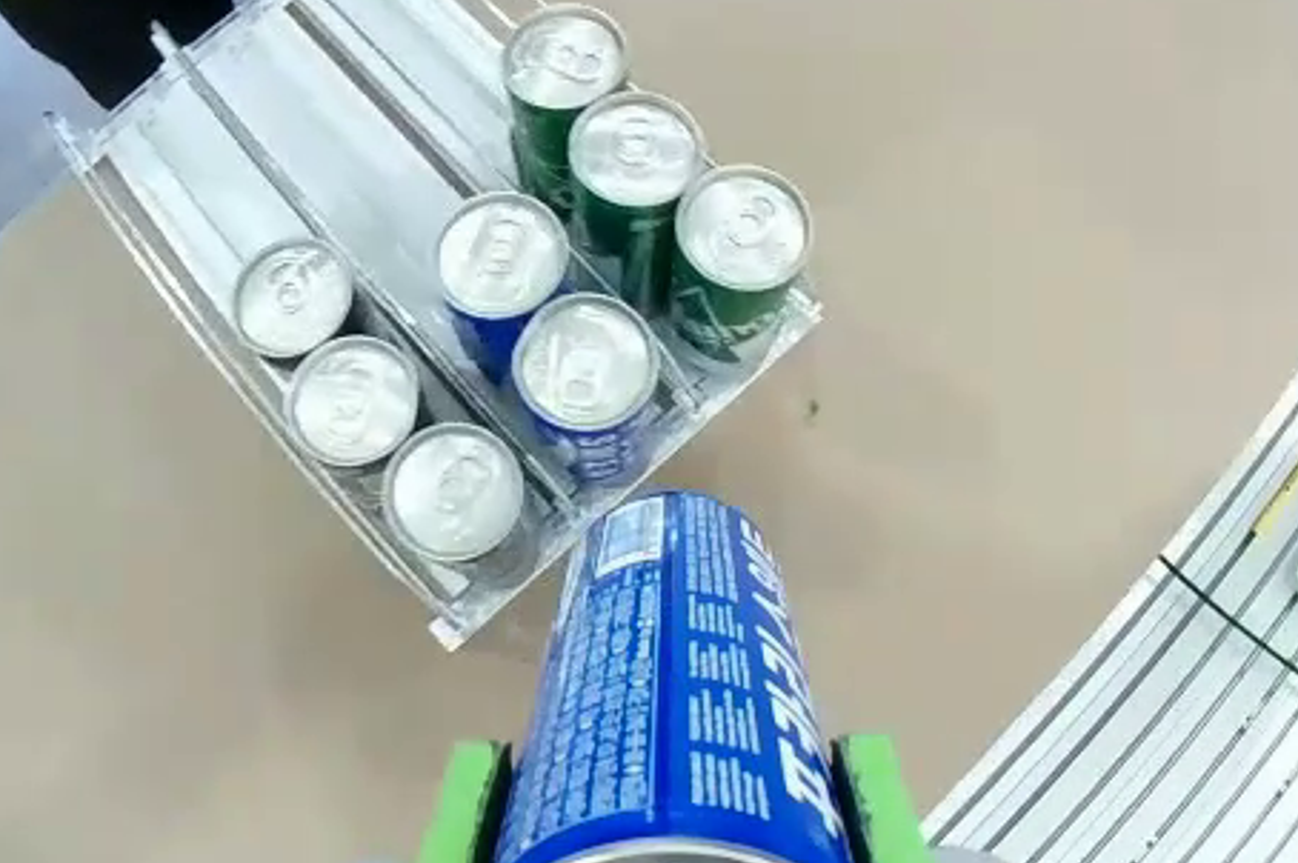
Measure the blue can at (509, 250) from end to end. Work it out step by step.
Physical size ≈ 5.8 cm
Edge pixels: (458, 330), (540, 203)
Apparent size = √((540 - 458)² + (330 - 203)²) = 151 px
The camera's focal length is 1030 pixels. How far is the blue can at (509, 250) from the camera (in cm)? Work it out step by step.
Depth = focal length · physical size / apparent size = 1030 · 5.8 / 151 = 39.6 cm
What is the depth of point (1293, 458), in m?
0.672
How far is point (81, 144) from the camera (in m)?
0.519
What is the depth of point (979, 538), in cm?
51.0
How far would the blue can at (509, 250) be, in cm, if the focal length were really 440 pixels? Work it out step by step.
Depth = focal length · physical size / apparent size = 440 · 5.8 / 151 = 16.9 cm
